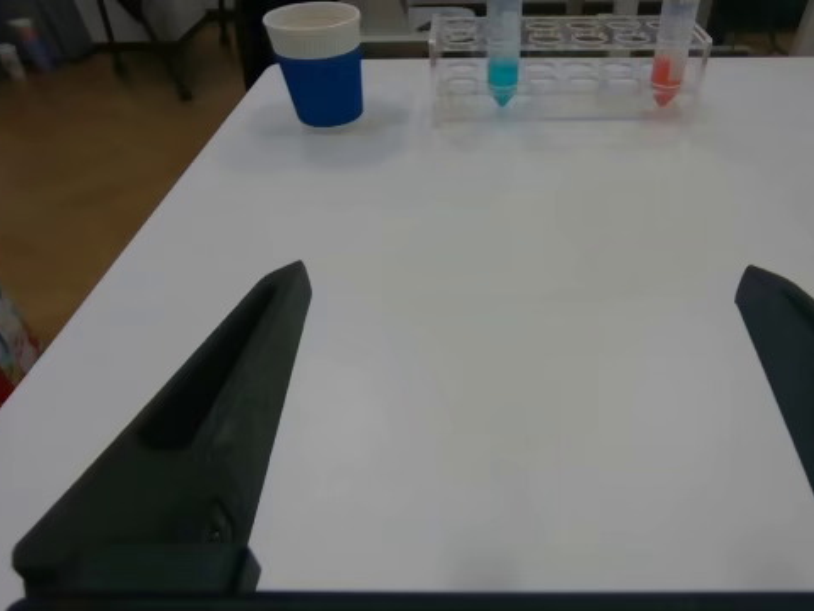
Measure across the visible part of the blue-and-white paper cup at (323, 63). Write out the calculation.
True size: about 6.4 cm
Edge pixels: (280, 67), (359, 61)
Apparent size = sqrt((359 - 280)^2 + (67 - 61)^2) = 79 px
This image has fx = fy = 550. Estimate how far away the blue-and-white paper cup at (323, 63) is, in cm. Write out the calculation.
Distance = focal length * true size / apparent size = 550 * 6.4 / 79 = 44.6 cm
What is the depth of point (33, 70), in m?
2.56
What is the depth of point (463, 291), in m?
0.33
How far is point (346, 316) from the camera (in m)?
0.32
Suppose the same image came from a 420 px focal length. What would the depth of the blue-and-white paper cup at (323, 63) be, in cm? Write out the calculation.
Distance = focal length * true size / apparent size = 420 * 6.4 / 79 = 34.0 cm
